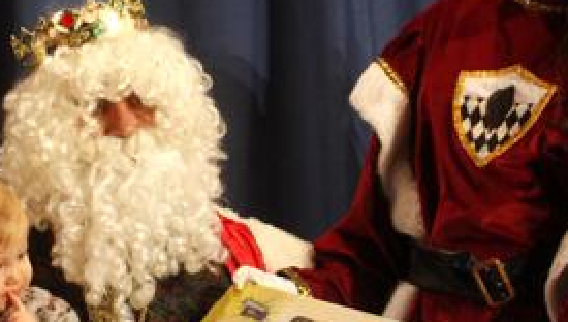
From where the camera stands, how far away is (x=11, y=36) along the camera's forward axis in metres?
2.90

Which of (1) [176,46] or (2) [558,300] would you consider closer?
(2) [558,300]

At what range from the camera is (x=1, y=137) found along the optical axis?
2.91m

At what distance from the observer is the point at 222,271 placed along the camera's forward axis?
2572 millimetres

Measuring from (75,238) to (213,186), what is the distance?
289 millimetres

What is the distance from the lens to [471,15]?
8.21 ft

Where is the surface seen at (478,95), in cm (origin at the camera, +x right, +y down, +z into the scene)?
(32, -11, 241)

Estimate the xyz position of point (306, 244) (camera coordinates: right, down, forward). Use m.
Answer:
(0.04, 0.16, 2.72)

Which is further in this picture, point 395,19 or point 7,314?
point 395,19

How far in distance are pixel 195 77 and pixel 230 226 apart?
0.28 metres

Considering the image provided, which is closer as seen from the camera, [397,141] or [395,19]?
[397,141]

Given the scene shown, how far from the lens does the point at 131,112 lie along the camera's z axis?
2.61 m

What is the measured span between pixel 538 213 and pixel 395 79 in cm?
38

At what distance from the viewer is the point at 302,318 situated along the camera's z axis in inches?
85.5

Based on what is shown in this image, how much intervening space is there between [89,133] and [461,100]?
0.66 metres

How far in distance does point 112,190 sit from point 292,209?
515 millimetres

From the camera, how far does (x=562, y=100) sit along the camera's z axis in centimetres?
231

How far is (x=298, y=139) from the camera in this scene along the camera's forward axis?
9.54 ft

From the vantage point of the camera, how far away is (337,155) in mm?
2916

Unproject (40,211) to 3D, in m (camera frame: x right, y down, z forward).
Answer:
(-0.43, 0.09, 2.57)

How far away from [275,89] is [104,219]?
62cm
